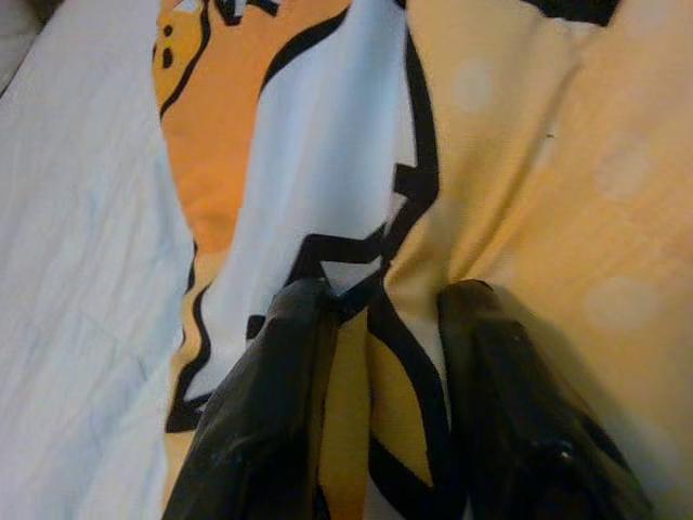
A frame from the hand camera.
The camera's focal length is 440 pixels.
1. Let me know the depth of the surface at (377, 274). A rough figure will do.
That's 10 centimetres.
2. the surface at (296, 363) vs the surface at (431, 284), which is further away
The surface at (431, 284), it's more distant.
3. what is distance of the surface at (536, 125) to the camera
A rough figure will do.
It's roughly 10 centimetres from the lens.
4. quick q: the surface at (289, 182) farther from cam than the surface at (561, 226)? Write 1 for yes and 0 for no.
1
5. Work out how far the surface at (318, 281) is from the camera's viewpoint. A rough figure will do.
Roughly 10 centimetres from the viewpoint.
